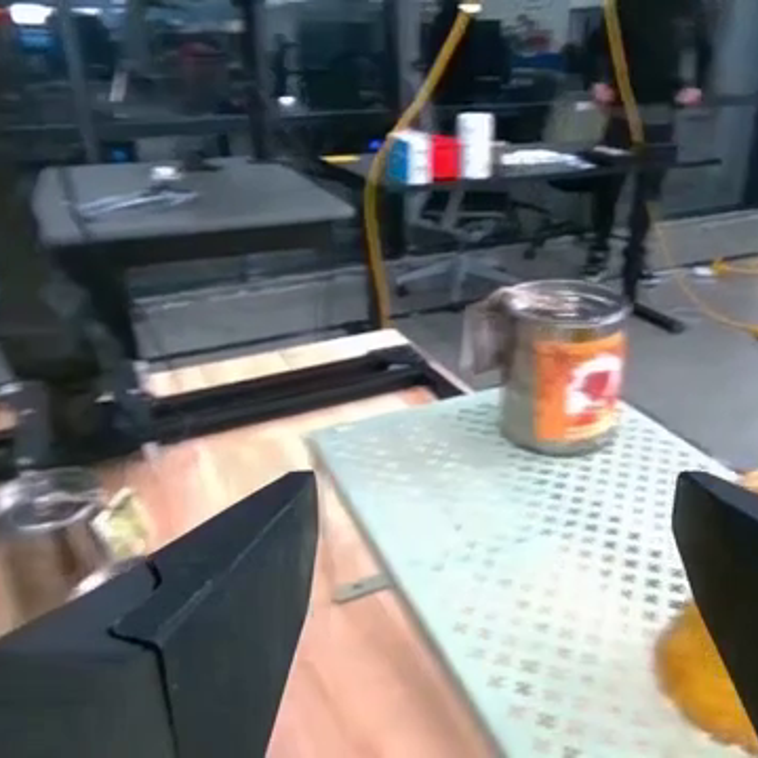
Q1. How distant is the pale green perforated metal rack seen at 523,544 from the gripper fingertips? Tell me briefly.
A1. I'd put it at 255mm.

